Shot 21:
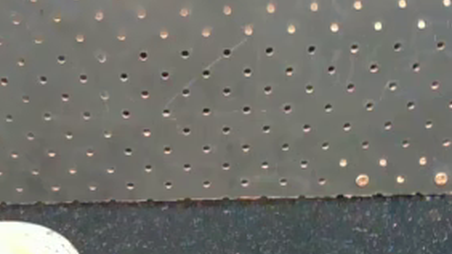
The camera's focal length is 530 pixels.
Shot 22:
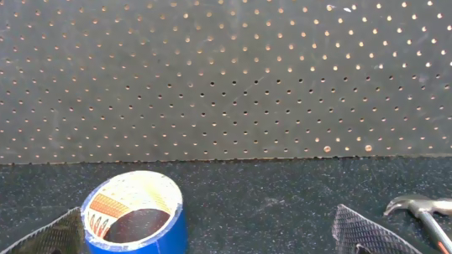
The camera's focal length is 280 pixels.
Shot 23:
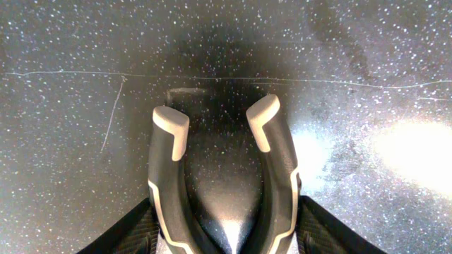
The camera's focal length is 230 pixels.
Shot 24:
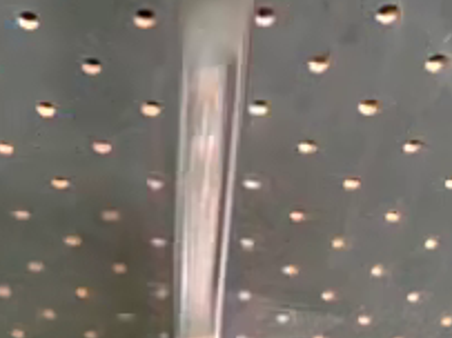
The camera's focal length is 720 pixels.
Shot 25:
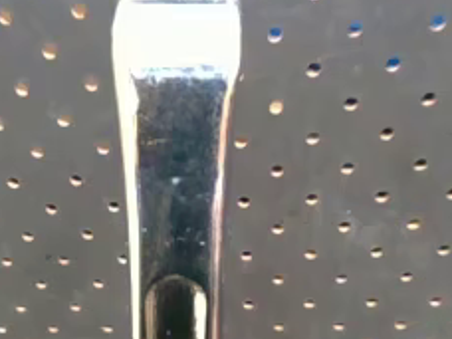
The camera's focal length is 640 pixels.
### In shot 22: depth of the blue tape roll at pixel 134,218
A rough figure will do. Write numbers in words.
twenty-nine centimetres

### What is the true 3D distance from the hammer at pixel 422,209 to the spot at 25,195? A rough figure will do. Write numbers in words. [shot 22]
forty-three centimetres

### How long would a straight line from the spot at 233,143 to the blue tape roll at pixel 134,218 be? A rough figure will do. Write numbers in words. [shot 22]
fifteen centimetres

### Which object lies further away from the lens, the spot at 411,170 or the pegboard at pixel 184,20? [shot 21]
the spot at 411,170

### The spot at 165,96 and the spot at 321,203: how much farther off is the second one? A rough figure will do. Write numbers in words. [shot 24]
three centimetres

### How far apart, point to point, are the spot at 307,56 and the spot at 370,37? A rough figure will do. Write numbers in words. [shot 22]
seven centimetres

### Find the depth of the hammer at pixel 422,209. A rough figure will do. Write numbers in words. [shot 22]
twenty-eight centimetres

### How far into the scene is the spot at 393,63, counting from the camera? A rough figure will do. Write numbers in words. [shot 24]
seventeen centimetres

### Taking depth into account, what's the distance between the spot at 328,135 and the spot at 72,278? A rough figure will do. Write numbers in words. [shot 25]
thirteen centimetres

